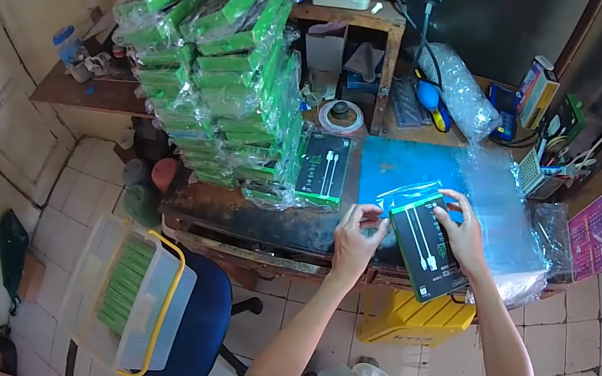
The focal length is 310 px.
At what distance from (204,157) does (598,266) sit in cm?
80.6

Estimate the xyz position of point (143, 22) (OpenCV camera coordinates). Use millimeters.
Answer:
(-219, -209, 334)

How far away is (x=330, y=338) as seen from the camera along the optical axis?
1196 millimetres

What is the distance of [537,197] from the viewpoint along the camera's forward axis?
56.7 centimetres

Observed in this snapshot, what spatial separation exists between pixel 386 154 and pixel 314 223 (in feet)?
0.724

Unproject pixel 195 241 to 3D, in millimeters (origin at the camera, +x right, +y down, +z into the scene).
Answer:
(-222, 112, 620)

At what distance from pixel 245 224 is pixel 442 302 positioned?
23.89 inches

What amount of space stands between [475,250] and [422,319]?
1.606 ft

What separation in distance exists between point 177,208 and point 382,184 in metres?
0.437

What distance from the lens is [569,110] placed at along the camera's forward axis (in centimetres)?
51.2

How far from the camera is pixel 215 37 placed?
0.353 metres

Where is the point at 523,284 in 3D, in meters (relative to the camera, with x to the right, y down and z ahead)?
(0.435, 0.209, 0.492)

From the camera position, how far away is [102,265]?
731 millimetres

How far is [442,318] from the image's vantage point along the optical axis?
795 millimetres

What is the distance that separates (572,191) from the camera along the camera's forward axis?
0.508 m

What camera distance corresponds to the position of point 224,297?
824 mm

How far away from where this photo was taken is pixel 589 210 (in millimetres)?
441

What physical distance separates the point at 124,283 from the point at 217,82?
2.122 ft
